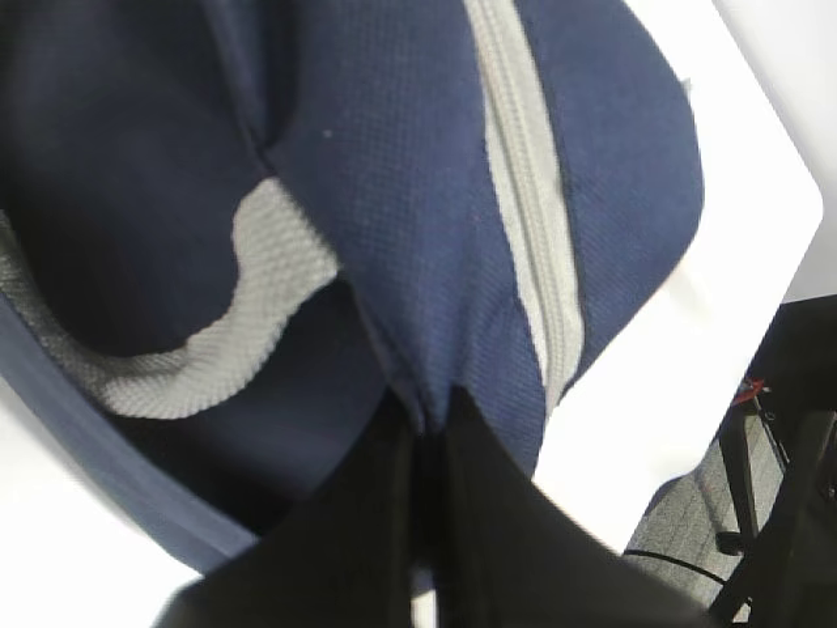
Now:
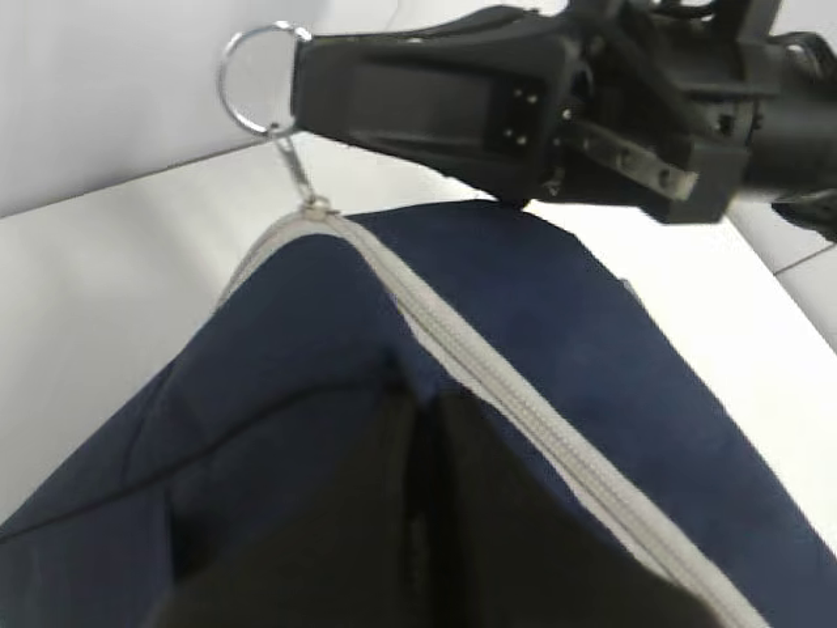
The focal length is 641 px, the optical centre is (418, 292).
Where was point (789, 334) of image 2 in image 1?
[715, 57]
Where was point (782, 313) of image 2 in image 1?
[713, 35]
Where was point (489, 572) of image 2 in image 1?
on the gripper
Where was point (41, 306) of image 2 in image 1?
out of view
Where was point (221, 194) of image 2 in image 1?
out of view
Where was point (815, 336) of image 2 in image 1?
[742, 63]
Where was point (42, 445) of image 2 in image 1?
out of view
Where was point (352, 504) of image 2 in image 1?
on the gripper
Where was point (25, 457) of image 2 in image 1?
out of view
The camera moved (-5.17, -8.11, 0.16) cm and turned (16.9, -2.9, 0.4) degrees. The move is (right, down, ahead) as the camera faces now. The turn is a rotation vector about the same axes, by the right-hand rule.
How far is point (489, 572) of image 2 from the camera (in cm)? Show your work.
Same point in image 1: it moves with the camera, so can't triangulate
Depth ≈ 6.2 cm
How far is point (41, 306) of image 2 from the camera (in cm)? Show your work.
Same point in image 1: out of view, so can't triangulate
Depth ≈ 33.1 cm
